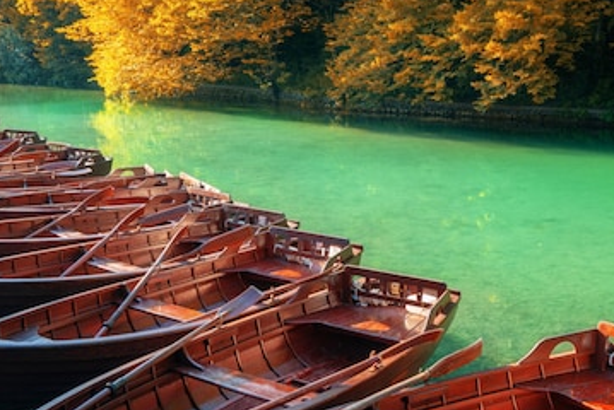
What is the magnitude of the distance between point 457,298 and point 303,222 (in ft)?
22.6

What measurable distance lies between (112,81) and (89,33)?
10.0 metres

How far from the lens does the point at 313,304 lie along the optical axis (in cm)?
747

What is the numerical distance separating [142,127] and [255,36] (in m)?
6.15

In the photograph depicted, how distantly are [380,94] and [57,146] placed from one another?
1461 centimetres

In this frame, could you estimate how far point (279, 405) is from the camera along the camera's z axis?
17.0 ft

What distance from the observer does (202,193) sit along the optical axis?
39.9 feet

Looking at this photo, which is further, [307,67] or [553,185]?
[307,67]

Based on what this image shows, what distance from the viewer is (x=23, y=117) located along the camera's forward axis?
110ft

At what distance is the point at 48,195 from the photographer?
1189 centimetres

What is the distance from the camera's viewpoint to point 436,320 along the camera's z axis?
6.87 meters

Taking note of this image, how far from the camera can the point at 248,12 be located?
31.2 m

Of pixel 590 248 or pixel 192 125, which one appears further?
pixel 192 125

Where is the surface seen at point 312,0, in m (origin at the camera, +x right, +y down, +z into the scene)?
(0.26, -9.07, 33.54)

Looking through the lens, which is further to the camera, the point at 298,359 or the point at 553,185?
the point at 553,185

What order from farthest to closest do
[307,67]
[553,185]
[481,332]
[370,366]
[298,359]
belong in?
[307,67]
[553,185]
[481,332]
[298,359]
[370,366]

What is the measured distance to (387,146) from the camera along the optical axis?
23.1m

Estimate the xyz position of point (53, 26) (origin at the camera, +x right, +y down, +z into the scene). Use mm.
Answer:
(-15025, -10649, 46351)

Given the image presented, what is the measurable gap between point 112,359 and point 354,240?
680cm

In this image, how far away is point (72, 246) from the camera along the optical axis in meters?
8.97

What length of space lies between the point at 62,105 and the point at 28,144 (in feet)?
71.8

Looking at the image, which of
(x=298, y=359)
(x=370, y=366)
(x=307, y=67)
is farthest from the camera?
(x=307, y=67)

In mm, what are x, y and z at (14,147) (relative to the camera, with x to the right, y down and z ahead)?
(-6305, -1231, 16815)
